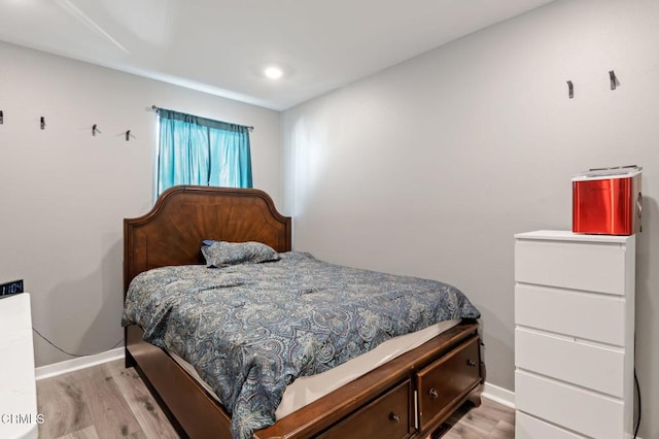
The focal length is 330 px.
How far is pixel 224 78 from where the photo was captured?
3.08m

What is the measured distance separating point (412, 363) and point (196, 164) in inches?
109

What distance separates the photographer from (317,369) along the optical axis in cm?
132

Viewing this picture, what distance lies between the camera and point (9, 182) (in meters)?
2.45

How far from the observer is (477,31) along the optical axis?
2297 millimetres

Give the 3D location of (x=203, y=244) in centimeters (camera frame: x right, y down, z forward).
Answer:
(-121, 24, 317)

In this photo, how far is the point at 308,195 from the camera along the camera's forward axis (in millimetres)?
3729

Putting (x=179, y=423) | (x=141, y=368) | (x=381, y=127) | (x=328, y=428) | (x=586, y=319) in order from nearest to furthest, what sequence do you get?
(x=328, y=428) < (x=586, y=319) < (x=179, y=423) < (x=141, y=368) < (x=381, y=127)

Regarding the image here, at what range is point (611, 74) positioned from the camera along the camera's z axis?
5.86ft

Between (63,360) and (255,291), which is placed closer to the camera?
(255,291)

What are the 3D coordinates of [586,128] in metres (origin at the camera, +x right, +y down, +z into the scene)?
(1.45, -0.51, 1.87)

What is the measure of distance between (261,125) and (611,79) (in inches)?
125

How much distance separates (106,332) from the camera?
2.87 meters

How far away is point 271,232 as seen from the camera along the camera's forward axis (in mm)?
3691

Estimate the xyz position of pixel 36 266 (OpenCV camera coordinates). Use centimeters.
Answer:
(-226, 36, 255)

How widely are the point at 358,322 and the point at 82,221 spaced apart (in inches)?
99.8

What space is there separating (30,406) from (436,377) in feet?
5.61

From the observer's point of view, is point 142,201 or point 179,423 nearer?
point 179,423

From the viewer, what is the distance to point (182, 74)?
9.82ft

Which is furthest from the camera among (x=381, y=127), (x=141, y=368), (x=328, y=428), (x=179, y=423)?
(x=381, y=127)

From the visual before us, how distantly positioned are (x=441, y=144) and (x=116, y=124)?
109 inches

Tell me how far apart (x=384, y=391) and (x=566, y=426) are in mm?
882

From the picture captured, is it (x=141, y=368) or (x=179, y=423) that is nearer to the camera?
(x=179, y=423)
